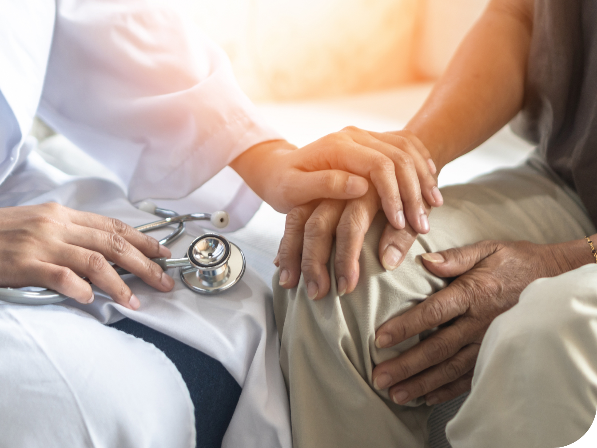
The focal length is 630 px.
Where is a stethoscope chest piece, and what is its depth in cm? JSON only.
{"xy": [212, 265], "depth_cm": 40.8}
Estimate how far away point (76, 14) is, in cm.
49.4
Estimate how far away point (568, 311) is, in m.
0.320
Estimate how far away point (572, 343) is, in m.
0.314
